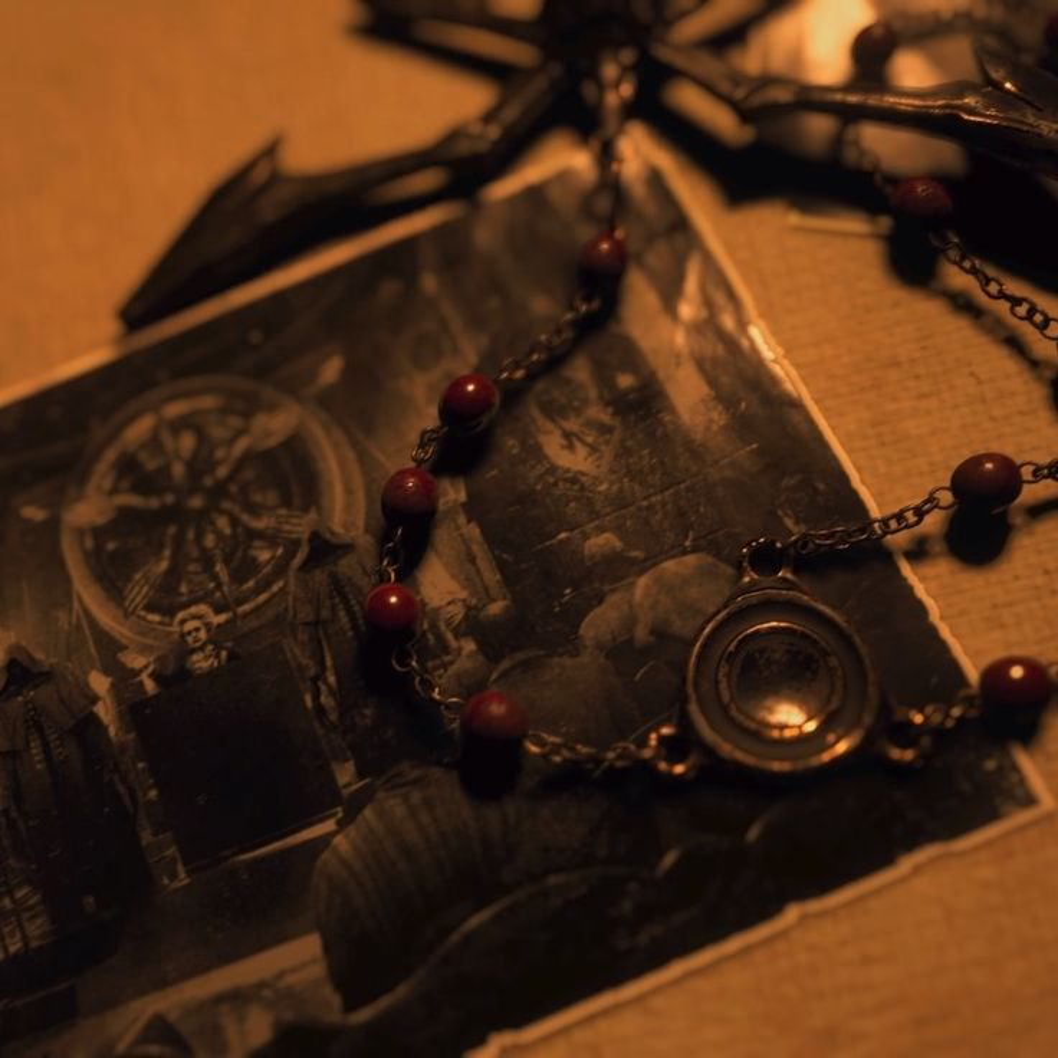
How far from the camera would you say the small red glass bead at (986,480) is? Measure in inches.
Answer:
I'd say 7.6 in.
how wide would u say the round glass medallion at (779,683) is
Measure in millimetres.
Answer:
The round glass medallion at (779,683): about 19 mm.
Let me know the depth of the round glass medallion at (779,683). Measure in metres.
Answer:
It's roughly 0.189 m from the lens.
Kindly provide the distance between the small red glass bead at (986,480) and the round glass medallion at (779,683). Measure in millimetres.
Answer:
Roughly 30 mm.
